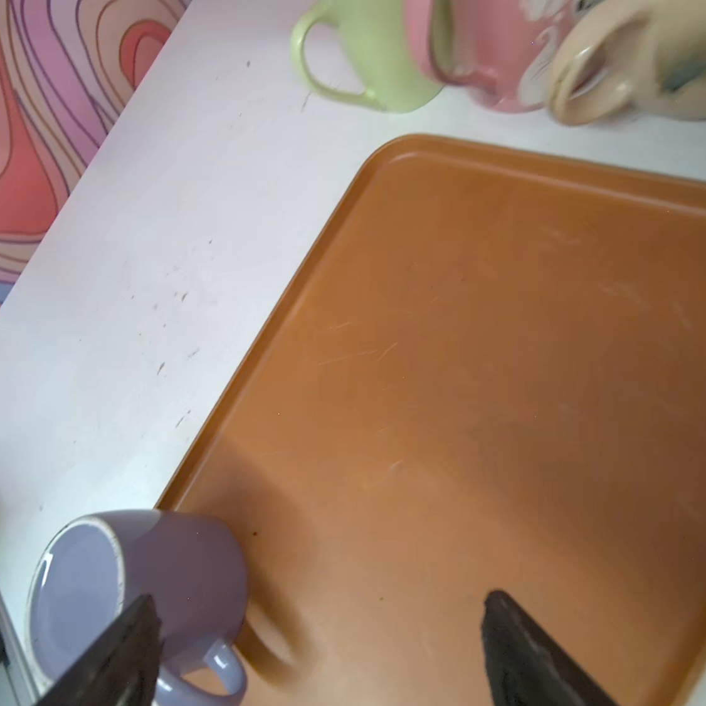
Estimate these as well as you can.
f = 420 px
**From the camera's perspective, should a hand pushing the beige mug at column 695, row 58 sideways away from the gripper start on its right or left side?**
left

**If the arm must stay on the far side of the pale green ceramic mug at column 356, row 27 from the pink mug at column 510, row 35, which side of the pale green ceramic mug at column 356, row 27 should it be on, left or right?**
left

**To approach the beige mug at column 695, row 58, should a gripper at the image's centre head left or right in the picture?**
right

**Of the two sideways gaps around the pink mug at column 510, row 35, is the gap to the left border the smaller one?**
no

